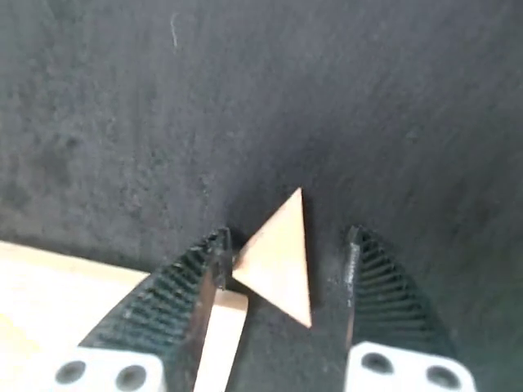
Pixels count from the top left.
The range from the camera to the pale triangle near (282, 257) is 12.0 centimetres.
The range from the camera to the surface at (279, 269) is 12.1 centimetres.
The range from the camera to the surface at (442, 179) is 11.1 centimetres.
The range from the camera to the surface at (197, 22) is 9.8 centimetres.
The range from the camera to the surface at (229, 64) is 10.2 centimetres.
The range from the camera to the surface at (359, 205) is 11.7 centimetres.
